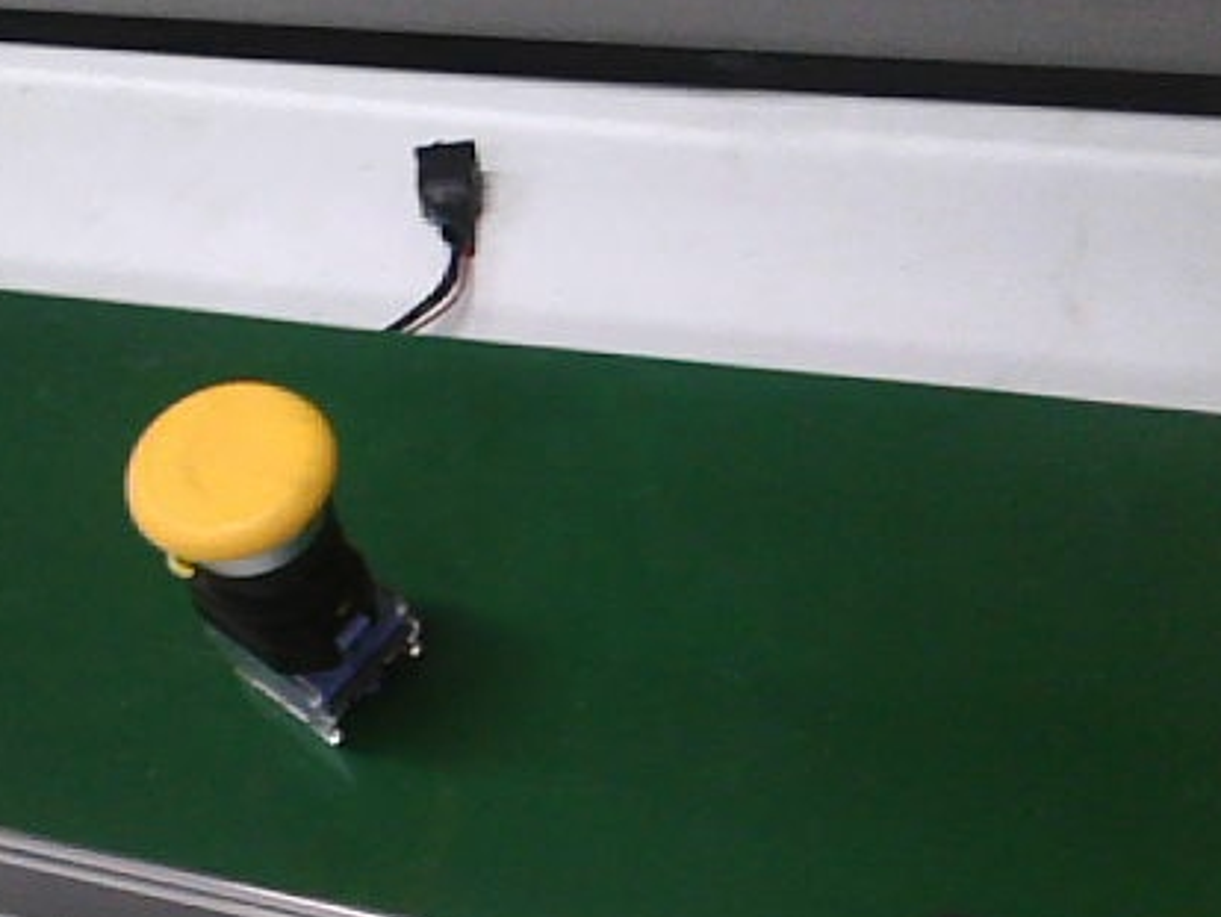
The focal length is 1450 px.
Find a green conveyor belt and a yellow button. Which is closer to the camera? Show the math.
Green conveyor belt: at (809, 664), depth ≈ 29.6 cm
Yellow button: at (231, 473), depth ≈ 23.5 cm
Comparison: 23.5 < 29.6
Closer to the camera: yellow button
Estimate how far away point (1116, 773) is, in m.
0.274
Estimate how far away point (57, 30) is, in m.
0.562
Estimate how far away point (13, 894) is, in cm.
34.9
